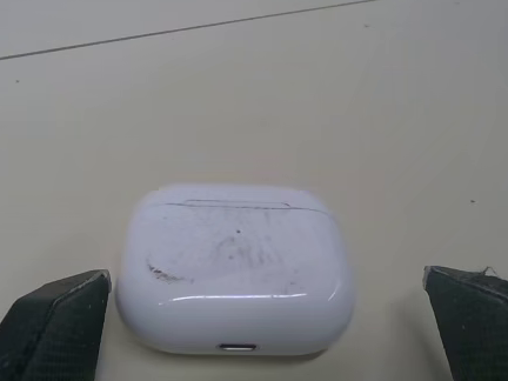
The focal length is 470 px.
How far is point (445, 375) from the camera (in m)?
0.103
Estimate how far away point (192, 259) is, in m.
0.096
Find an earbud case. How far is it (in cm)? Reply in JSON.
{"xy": [234, 268], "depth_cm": 9.5}
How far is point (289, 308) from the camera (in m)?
0.091
